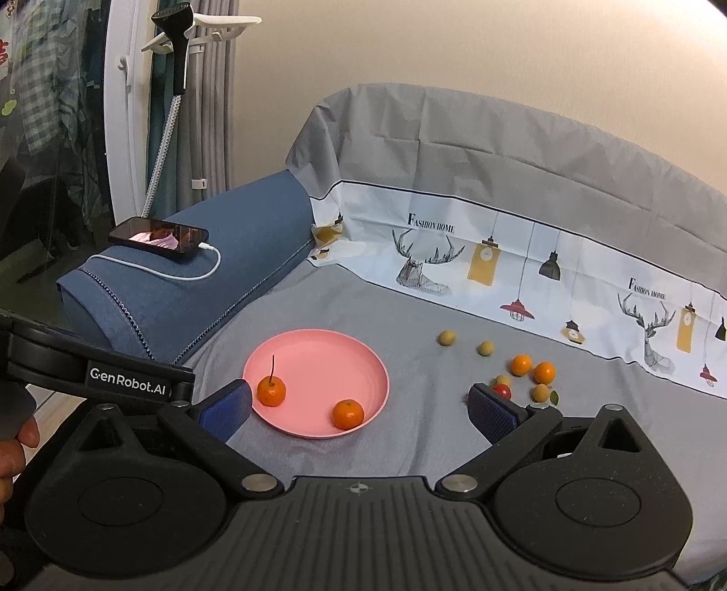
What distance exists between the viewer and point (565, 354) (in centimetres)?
58.0

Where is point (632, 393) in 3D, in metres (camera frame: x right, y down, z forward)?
(0.513, 0.169, 0.477)

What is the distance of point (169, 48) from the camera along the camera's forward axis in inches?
24.56

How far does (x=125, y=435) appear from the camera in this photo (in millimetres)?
65

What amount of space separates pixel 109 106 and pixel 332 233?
3.004 ft

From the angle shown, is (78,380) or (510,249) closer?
(78,380)

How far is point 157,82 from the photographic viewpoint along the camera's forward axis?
2.389 ft

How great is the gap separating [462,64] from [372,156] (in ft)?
1.265

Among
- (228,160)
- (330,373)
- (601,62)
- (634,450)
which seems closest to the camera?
(634,450)

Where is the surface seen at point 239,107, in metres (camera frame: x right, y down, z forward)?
(-0.439, -0.711, 1.021)

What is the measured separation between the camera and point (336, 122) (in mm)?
775

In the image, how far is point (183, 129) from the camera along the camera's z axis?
2.576 ft

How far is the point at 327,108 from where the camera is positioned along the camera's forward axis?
2.509ft

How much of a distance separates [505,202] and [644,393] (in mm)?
529

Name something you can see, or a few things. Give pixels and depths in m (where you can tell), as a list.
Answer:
- pink plate [318, 359]: 0.506 m
- blue bolster [191, 287]: 0.431 m
- stem [272, 372]
- phone [159, 237]: 0.430 m
- printed cloth wall [523, 264]: 0.758 m

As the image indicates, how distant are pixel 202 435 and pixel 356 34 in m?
1.090

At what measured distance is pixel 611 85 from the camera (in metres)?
0.583

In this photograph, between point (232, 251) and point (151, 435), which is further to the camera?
point (232, 251)
